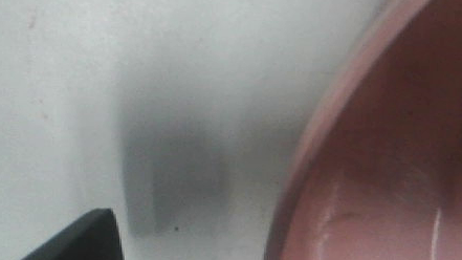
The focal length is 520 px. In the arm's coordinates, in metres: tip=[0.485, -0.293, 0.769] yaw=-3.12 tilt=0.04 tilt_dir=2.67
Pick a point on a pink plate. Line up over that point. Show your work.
Pink plate: pixel (434, 122)
Where the gripper would land: (293, 212)
Error right in the picture ~ 0.034 m
Error up in the picture ~ 0.023 m
Picture right, in the arm's axes = (cos(yaw), sin(yaw)) = (cos(-3.12), sin(-3.12)) = (-1.000, -0.022)
Picture up, in the arm's axes = (-sin(yaw), cos(yaw)) = (0.022, -1.000)
Move = error right * picture right + error up * picture up = 0.034 * (-1.000, -0.022) + 0.023 * (0.022, -1.000) = (-0.033, -0.024) m
Goal = tip + move = (0.485, -0.293) + (-0.033, -0.024) = (0.452, -0.317) m
Distance to move = sqrt((-0.033)**2 + (-0.024)**2) = 0.041 m
Lined up already (within 0.02 m)? 0.041 >= 0.02, so no
